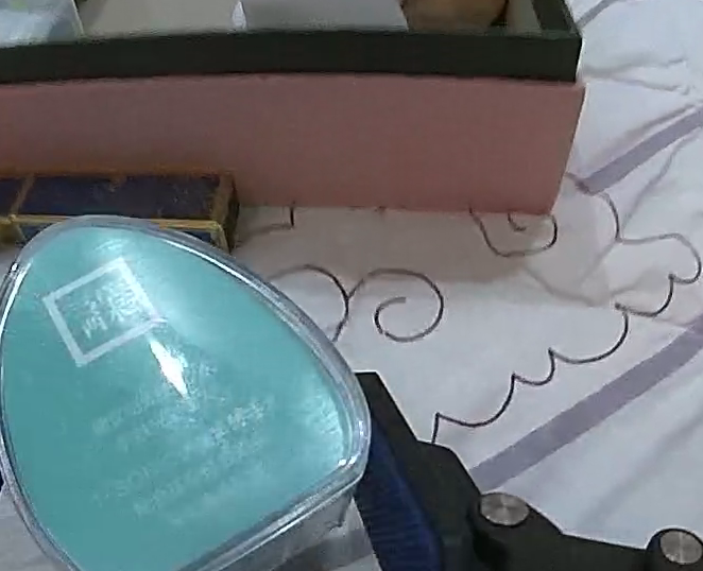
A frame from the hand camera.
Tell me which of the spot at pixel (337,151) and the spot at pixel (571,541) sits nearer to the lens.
Pretty sure it's the spot at pixel (571,541).
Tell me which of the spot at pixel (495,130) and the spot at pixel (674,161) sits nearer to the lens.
Pretty sure it's the spot at pixel (495,130).
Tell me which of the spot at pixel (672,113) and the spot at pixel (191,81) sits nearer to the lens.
Pretty sure it's the spot at pixel (191,81).
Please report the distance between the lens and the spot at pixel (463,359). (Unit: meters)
Its depth is about 0.163 metres.
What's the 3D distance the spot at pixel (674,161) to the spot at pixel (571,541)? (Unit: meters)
Just about 0.156 metres.
